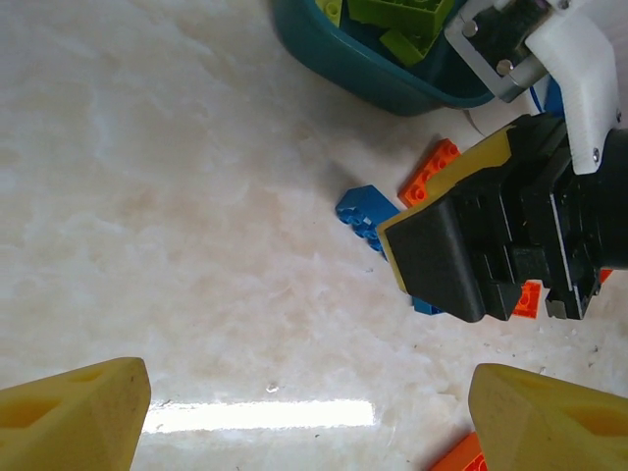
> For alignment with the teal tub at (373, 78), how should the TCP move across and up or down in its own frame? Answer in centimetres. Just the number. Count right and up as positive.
(+3.8, +5.7)
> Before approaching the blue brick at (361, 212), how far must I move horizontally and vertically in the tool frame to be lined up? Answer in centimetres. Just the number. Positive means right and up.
(+3.3, -2.3)
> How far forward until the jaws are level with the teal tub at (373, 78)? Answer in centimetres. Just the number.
18.6
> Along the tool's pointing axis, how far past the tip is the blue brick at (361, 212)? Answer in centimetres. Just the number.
16.5
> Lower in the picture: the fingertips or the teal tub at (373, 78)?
the fingertips
